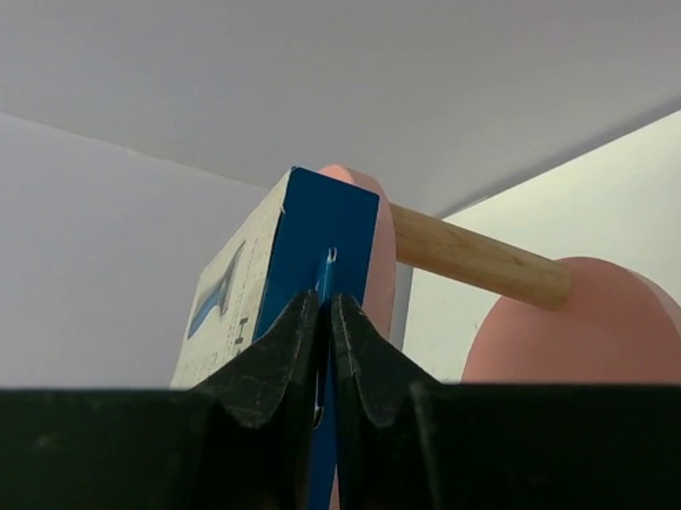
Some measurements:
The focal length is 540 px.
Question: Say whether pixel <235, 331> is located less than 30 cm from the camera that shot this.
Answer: yes

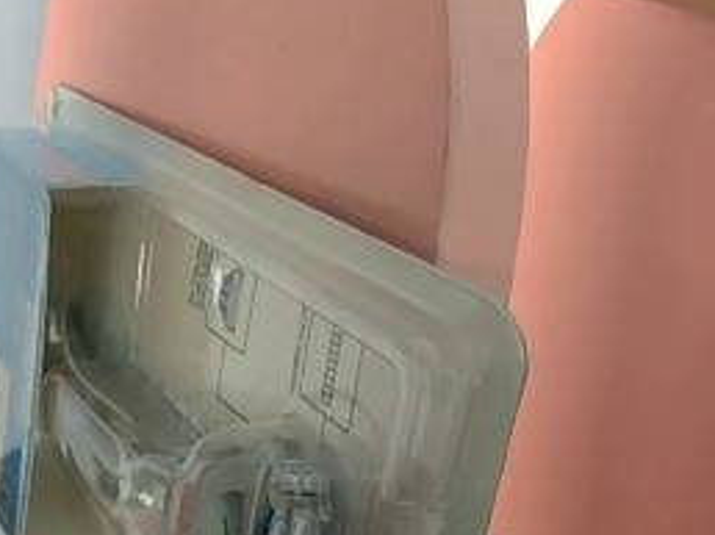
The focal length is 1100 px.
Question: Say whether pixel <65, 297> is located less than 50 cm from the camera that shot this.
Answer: yes

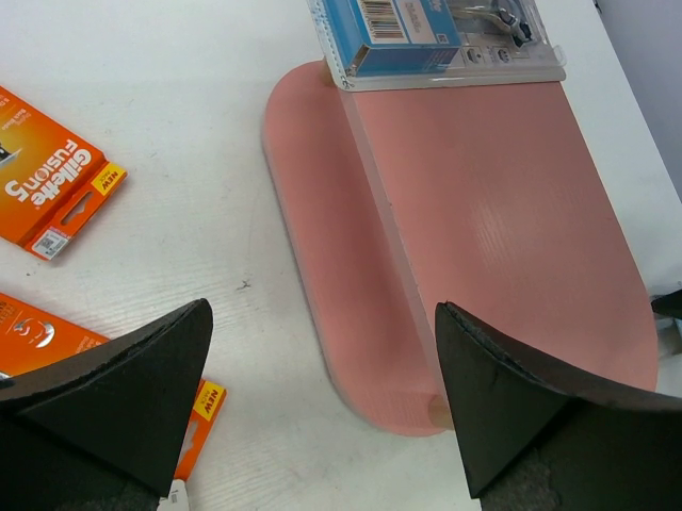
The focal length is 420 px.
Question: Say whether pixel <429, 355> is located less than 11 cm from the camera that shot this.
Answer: no

